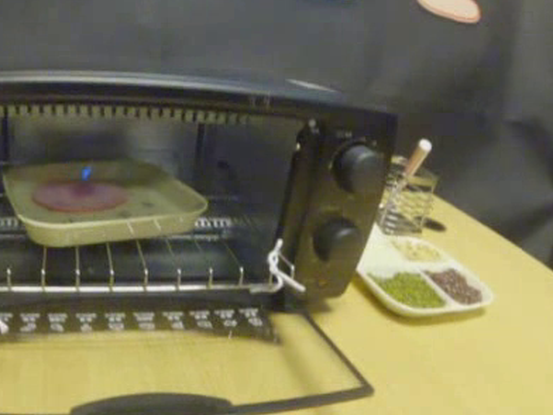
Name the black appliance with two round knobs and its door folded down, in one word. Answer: Oven
Is the spot at pixel (146, 311) at a shallower depth than the spot at pixel (130, 100)? Answer: No
Give me the direct distance from the spot at pixel (160, 299) to the small holder at (405, 202). Answer: 38.2 cm
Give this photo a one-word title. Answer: Kitchen
Along the viewing direction, how far away is the small holder at (405, 202)? Answer: 60.3 cm
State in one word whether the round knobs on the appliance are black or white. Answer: Black
Guess how far the spot at pixel (232, 398) is from the lens. Answer: 28.4 cm
